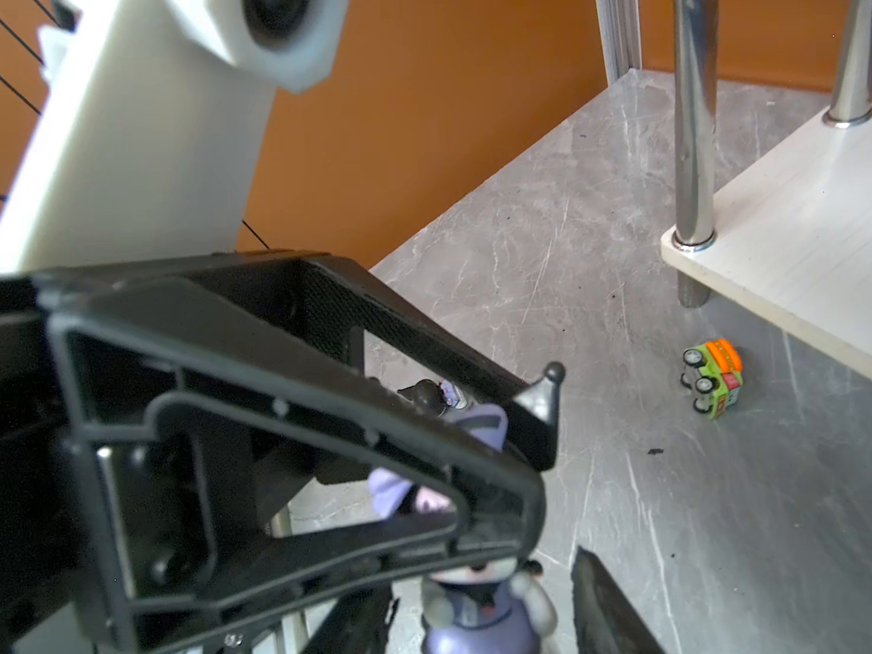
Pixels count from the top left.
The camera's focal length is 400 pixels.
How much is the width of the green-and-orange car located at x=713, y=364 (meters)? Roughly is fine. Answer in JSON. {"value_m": 0.04}
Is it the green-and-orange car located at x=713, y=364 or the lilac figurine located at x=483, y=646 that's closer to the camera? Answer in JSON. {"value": "lilac figurine"}
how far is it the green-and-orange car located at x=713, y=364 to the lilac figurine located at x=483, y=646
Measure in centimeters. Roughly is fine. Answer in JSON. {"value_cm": 27}
